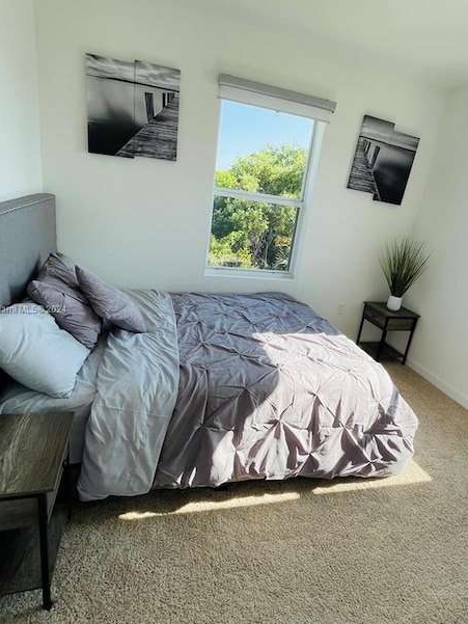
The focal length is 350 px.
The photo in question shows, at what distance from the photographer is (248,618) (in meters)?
1.22

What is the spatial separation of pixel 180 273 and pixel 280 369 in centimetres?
149

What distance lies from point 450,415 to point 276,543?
1795 millimetres

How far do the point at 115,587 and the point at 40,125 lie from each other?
2.56 metres

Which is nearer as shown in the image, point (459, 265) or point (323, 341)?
point (323, 341)

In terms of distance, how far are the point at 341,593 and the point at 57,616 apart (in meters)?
1.01

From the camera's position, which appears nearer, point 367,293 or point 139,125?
point 139,125

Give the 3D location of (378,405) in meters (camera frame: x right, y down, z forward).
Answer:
(0.75, 0.48, 1.74)

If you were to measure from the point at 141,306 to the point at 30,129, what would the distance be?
4.02ft

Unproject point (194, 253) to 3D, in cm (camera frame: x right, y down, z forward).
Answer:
(-31, -48, 289)

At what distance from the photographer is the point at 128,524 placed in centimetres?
153

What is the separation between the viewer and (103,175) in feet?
8.31

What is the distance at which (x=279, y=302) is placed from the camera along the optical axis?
277 centimetres

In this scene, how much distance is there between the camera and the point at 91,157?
97.6 inches

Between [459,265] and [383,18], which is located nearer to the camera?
[383,18]

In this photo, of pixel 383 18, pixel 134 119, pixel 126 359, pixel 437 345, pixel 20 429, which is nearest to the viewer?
pixel 20 429

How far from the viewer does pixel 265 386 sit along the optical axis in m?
1.63

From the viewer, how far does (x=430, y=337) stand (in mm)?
3001

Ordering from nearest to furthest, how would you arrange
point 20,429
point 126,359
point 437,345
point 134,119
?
point 20,429 → point 126,359 → point 134,119 → point 437,345

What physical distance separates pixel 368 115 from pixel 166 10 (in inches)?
65.2

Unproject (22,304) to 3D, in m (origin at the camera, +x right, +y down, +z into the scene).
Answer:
(-0.90, -0.03, 1.58)

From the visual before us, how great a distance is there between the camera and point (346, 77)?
8.65ft

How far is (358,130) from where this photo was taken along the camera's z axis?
280 cm
